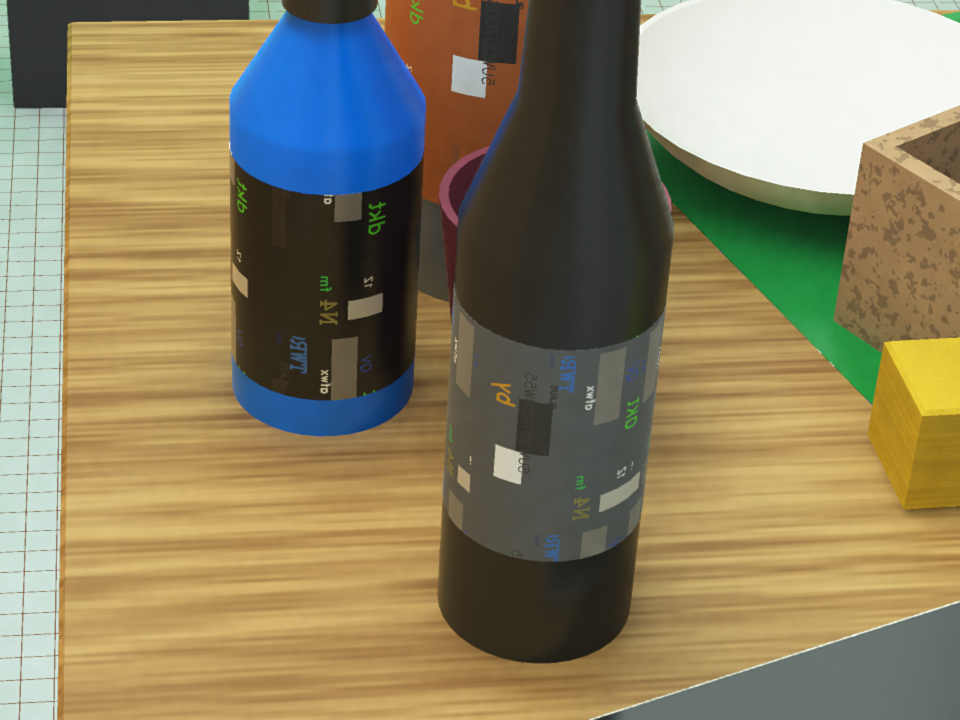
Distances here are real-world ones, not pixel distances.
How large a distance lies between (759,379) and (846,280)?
52 mm

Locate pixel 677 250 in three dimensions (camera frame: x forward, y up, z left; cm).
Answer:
(91.4, 4.2, -7.5)

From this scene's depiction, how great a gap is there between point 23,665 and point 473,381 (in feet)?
4.57

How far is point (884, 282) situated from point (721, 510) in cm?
11.9

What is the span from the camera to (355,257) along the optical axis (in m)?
0.77

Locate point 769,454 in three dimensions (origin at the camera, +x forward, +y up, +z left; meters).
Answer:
(0.813, -0.032, -0.098)

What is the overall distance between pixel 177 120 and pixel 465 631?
0.33 metres

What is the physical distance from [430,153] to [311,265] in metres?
0.10

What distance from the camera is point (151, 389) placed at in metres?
0.82

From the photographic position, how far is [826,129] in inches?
38.87

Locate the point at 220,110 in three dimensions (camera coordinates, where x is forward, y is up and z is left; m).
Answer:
(0.983, 0.102, 0.106)

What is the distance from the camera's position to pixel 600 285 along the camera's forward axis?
64.5 cm

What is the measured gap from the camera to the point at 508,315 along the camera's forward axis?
2.147 feet

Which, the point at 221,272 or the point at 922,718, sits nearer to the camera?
the point at 922,718

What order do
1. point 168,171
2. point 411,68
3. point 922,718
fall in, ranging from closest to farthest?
1. point 922,718
2. point 411,68
3. point 168,171

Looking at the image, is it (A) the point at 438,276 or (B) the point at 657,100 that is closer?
(A) the point at 438,276

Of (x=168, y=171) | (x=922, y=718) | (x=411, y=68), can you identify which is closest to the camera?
(x=922, y=718)

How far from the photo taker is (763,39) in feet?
3.35

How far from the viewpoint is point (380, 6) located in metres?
2.99

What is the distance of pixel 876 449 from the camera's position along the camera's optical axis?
0.81 m

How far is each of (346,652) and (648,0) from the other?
2.40 m

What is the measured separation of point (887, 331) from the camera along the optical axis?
2.818ft
